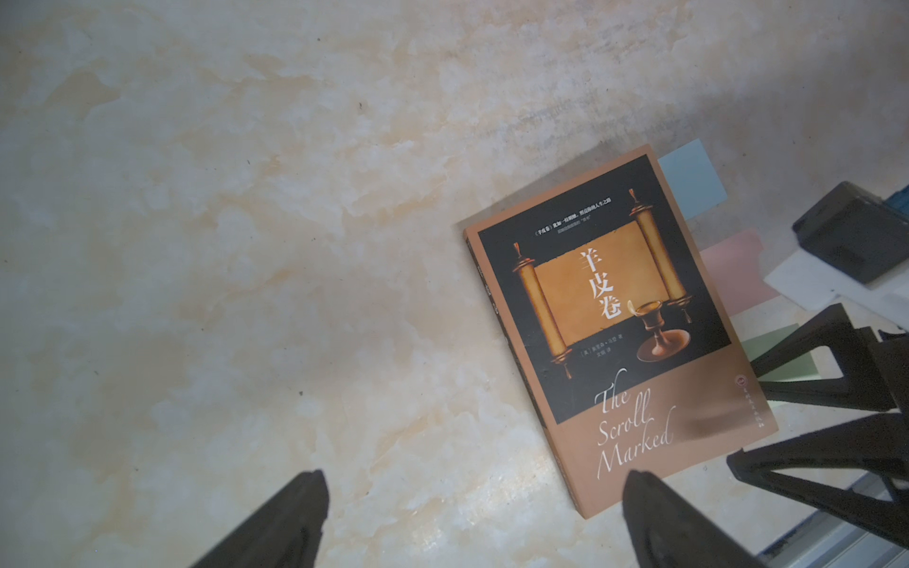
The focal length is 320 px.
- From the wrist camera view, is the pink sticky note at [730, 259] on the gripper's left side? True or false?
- false
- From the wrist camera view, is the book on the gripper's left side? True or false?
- false
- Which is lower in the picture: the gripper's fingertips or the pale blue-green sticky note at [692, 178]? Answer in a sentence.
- The gripper's fingertips are lower in the picture.
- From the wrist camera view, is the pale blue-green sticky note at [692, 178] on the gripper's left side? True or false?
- false
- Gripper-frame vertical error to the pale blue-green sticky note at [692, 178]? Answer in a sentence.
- The end-effector-frame vertical offset from the gripper line to the pale blue-green sticky note at [692, 178] comes out to 4.9 cm up.
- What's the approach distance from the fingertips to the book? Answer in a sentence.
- The approach-axis offset between the TCP and the book is 10.5 cm.
